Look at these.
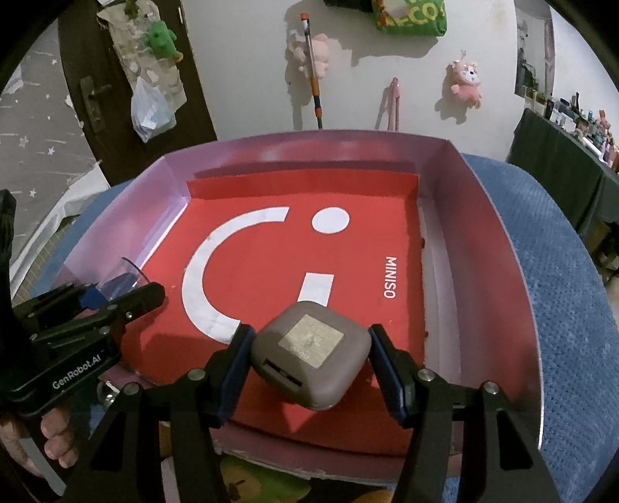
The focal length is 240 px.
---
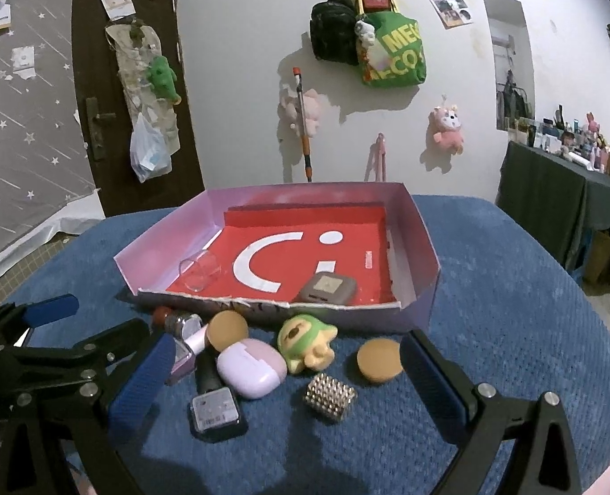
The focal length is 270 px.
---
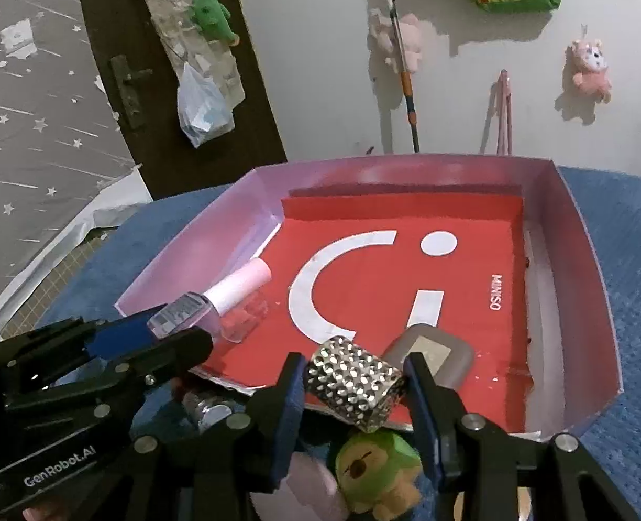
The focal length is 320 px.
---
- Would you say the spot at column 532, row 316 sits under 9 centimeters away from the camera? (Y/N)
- N
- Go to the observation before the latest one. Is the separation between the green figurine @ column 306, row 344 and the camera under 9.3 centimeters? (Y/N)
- N
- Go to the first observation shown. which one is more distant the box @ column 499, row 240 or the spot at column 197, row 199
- The spot at column 197, row 199 is more distant.
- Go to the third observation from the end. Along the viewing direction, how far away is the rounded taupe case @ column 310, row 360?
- I'd say 9.5 centimeters.
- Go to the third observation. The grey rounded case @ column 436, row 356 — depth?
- 16.8 centimeters from the camera.
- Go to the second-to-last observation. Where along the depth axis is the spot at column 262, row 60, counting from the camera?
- 118.3 centimeters from the camera.
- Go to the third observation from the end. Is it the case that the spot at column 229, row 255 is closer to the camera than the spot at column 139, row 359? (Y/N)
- N
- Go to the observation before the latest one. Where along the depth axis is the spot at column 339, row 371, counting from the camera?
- About 19.6 centimeters from the camera.
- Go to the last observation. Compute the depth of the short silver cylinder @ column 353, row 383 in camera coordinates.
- Approximately 9.9 centimeters.
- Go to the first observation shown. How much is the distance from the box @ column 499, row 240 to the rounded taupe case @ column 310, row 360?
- roughly 10.9 centimeters
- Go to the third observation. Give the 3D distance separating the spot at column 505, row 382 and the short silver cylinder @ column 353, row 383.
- Around 11.8 centimeters, point to point.
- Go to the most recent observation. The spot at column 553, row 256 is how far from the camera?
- 20.4 centimeters.
